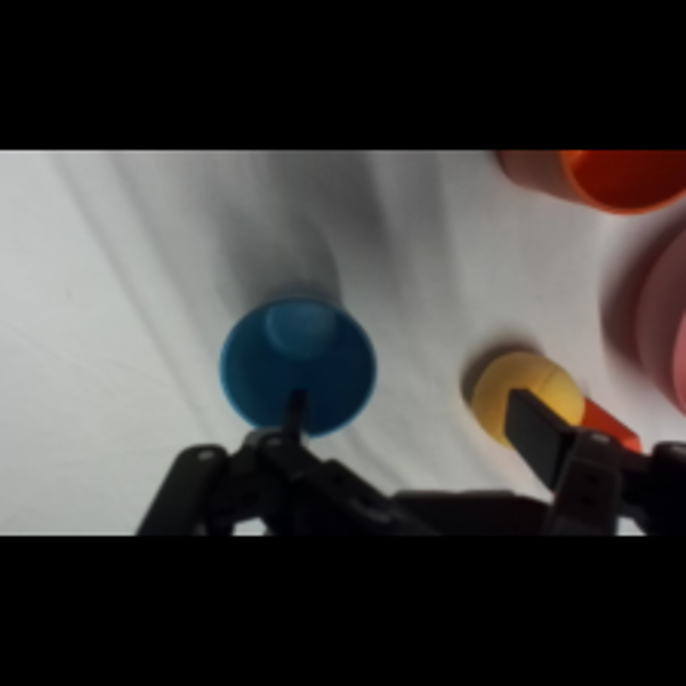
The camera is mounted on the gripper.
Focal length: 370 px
So how far away from us is the blue cup at pixel <298, 369> in this picture (inches)? Return JSON.
Answer:
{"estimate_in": 10.3}
Estimate depth: point <463, 408>. [inches] Return JSON.
Answer:
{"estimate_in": 11.5}
Which has the larger depth value, point <558, 194> or point <491, 261>? Return JSON.
Answer:
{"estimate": "point <491, 261>"}
